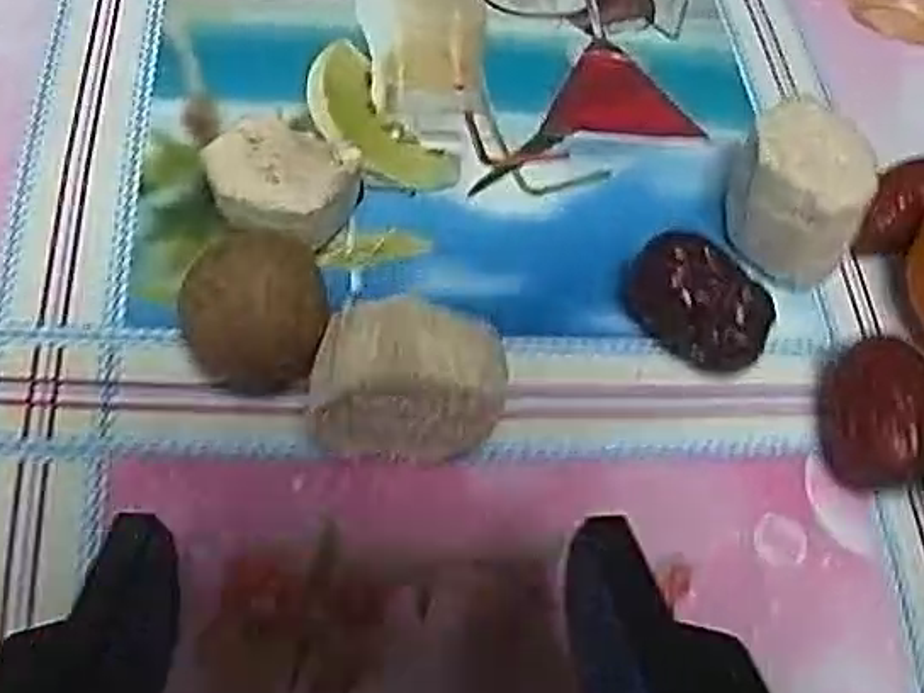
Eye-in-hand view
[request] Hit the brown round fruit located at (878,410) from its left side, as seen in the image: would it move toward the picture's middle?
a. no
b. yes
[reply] a
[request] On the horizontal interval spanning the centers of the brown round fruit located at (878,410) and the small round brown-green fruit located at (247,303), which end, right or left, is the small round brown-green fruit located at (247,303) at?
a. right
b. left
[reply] b
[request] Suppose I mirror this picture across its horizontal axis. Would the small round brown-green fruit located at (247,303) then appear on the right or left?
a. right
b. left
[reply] b
